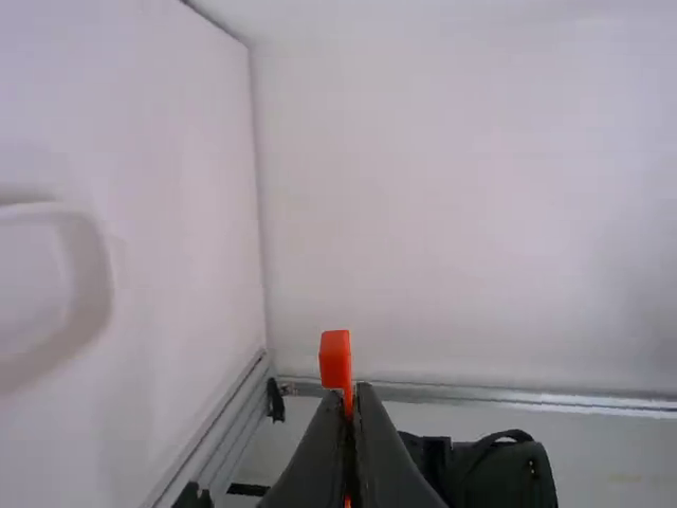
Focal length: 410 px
- Is the surface at [117, 17] in front of the surface at [325, 414], as seen from the camera?
- no
- Please determine whether the surface at [624, 478] is closer to the camera than the surface at [147, 368].
- no
- Depth reading at the surface at [520, 205]?
- 0.894 m
- Please give distance of the surface at [147, 368] from the surface at [452, 48].
- 0.805 m
